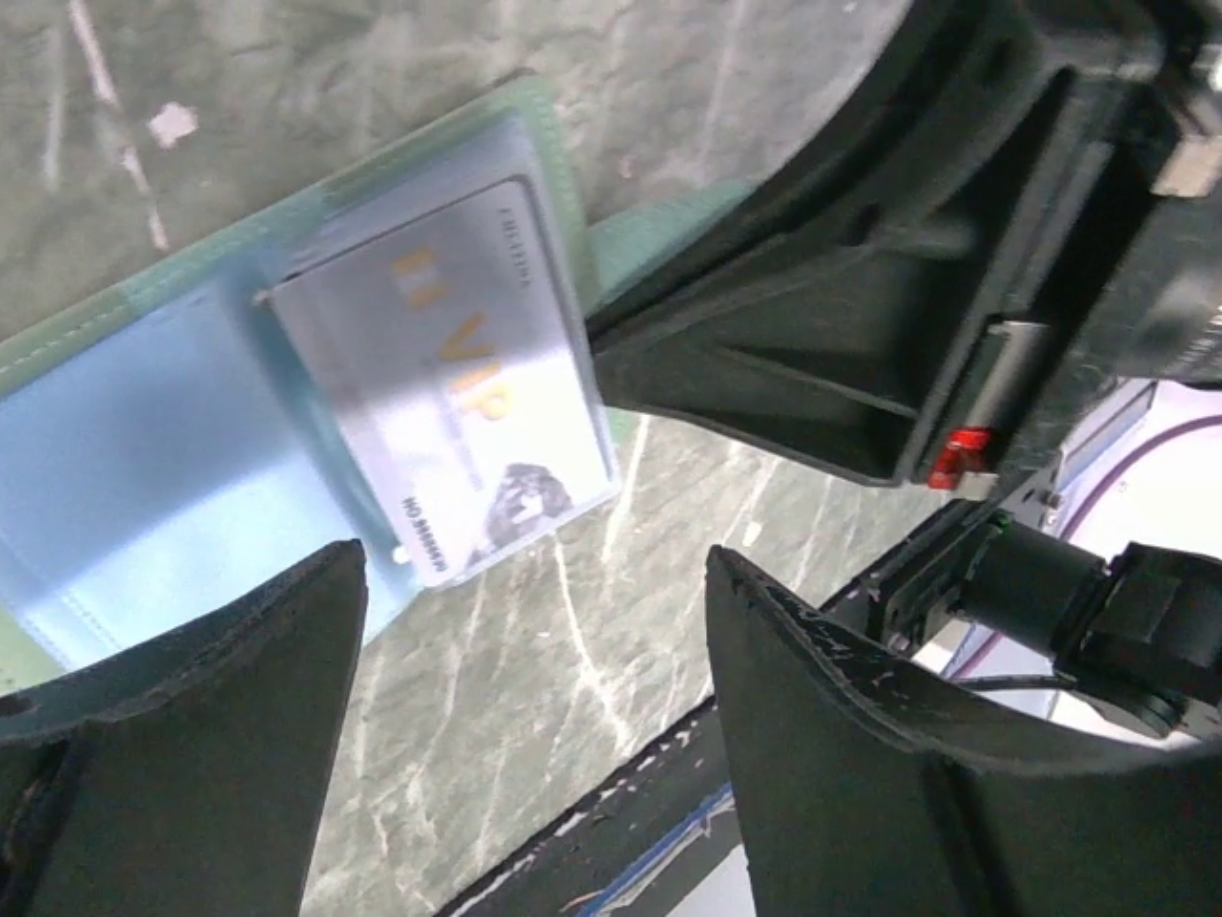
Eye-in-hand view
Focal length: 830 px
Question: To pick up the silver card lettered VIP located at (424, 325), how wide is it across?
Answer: 59 millimetres

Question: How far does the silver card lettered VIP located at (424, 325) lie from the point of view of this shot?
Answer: 174 millimetres

